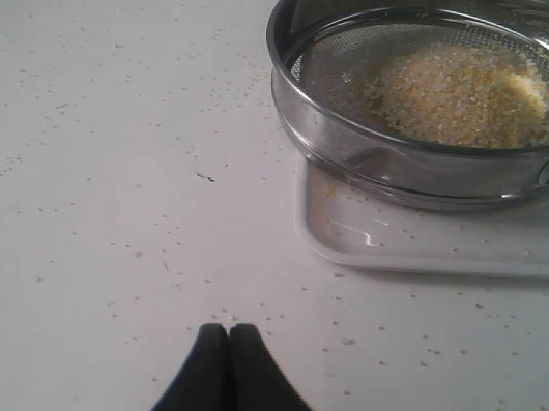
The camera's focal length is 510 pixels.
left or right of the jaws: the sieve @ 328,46 Right, judging by the image.
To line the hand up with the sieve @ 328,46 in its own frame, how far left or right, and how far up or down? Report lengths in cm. The sideways and vertical offset from the gripper's axis to the sieve @ 328,46 is 7.7 cm to the right and 6.3 cm up.
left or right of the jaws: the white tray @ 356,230 Right, judging by the image.
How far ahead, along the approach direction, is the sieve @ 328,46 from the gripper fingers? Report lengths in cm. The sieve @ 328,46 is 29.3 cm ahead.
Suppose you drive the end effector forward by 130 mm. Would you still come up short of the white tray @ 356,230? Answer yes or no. yes
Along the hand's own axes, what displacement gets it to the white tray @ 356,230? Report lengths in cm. It's 7.4 cm to the right, 2.9 cm down and 16.2 cm forward in the gripper's frame.
